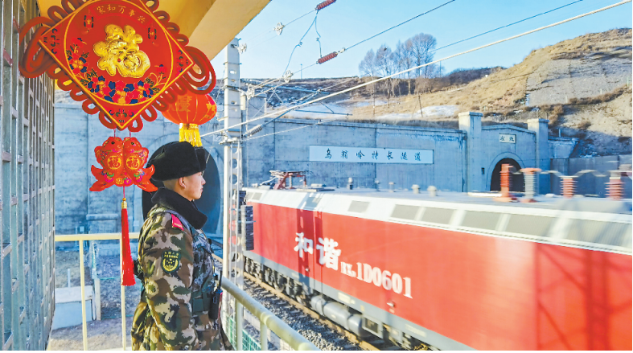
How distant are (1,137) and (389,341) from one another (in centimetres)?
717

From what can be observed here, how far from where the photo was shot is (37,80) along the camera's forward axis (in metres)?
3.10

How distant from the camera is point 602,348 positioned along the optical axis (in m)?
3.80

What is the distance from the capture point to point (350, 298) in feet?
24.8

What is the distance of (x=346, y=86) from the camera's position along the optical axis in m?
66.8

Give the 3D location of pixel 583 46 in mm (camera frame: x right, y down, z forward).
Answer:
(40162, -19597, 58531)

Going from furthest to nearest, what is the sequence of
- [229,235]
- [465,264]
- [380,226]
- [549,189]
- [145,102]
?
[549,189]
[229,235]
[380,226]
[465,264]
[145,102]

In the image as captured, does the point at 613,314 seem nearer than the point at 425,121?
Yes

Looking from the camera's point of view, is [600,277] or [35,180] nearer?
[35,180]

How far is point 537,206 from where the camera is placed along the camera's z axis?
473 cm

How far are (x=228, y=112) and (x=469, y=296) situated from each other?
227 inches

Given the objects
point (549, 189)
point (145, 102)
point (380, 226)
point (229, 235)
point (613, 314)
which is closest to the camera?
point (145, 102)

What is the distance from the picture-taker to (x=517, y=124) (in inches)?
1577

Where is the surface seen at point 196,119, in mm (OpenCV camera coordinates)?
(-1179, -562, 3828)

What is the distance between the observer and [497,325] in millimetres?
4812

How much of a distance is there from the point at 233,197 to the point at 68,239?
18.9 ft

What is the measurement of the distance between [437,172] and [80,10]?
2171cm

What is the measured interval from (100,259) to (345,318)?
10568 mm

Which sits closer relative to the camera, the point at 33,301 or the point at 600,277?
the point at 33,301

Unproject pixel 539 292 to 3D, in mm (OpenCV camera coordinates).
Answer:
(2505, 1302, 4375)

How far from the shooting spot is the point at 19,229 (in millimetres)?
2305

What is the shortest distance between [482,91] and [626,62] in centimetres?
1797

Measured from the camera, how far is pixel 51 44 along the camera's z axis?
2.05 metres
